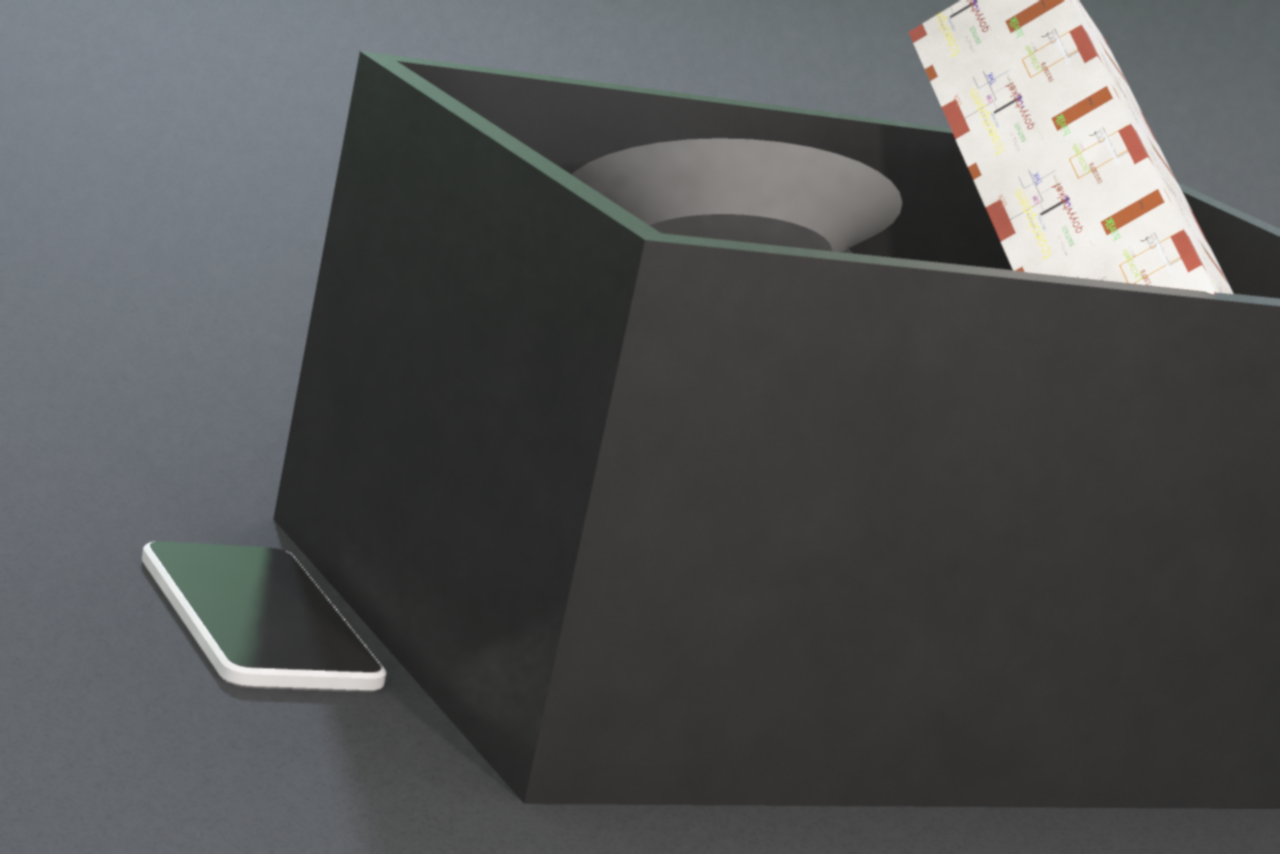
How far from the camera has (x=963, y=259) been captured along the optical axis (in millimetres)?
1476

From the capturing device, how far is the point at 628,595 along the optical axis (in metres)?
1.112

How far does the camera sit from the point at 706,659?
3.729 feet

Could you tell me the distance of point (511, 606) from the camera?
3.755 ft

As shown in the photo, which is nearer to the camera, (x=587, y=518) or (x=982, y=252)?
(x=587, y=518)

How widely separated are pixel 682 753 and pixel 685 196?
0.818 feet

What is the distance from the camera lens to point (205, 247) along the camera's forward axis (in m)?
1.843

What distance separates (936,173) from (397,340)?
32.3cm

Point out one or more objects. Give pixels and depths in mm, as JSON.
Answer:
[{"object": "plate", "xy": [748, 192], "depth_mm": 1257}, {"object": "box", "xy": [1061, 146], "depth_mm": 1269}]

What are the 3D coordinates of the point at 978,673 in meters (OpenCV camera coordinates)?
(0.134, 0.098, 1.194)

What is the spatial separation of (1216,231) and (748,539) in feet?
1.243

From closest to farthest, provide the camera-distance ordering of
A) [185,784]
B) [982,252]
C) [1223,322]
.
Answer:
1. [185,784]
2. [1223,322]
3. [982,252]

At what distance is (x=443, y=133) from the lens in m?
1.232

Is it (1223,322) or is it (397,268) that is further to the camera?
(397,268)

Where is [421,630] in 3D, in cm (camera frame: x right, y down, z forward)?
(-8.9, 8.3, 121.9)

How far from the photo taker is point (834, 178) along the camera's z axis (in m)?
1.262

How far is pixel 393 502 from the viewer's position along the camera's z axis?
125.3 cm

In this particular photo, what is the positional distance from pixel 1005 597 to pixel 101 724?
354 millimetres
